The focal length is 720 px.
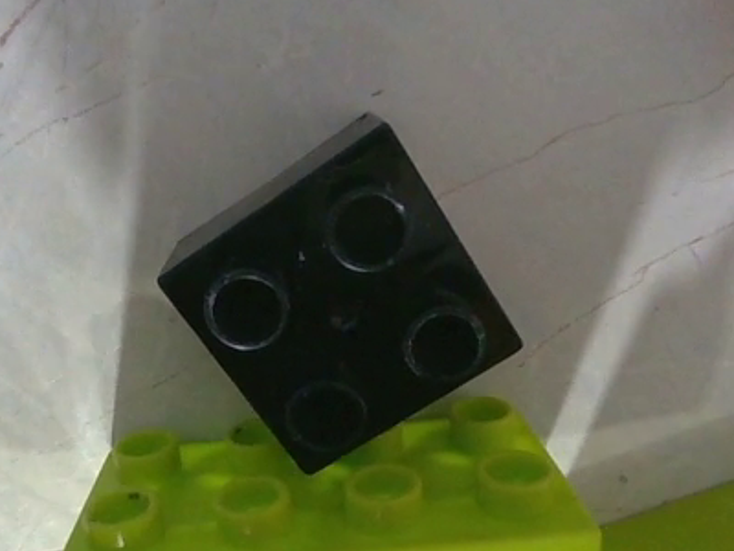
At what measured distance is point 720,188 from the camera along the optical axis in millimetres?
106

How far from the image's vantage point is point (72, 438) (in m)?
0.106

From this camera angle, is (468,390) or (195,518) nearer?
(195,518)

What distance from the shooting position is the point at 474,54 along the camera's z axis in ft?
0.318

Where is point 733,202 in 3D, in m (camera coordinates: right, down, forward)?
(0.051, -0.010, 0.106)

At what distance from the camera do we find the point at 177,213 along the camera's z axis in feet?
0.323

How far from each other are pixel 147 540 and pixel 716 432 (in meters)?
0.088

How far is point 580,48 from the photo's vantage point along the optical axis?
3.87 inches

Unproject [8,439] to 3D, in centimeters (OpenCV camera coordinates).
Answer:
(-5.5, 2.5, 10.5)

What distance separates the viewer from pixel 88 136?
0.094 m

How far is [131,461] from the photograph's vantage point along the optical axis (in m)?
0.097

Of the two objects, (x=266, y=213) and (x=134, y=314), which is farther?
(x=134, y=314)

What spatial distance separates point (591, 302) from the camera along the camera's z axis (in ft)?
0.355

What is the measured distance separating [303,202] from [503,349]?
0.030m

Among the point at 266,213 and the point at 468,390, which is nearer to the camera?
the point at 266,213

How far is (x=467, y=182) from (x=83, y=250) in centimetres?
5.4

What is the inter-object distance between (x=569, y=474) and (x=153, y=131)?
0.082 metres

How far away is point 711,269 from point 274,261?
0.217 ft

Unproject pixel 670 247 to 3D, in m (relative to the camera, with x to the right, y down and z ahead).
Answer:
(0.043, -0.004, 0.107)

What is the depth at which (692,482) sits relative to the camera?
11.9 centimetres
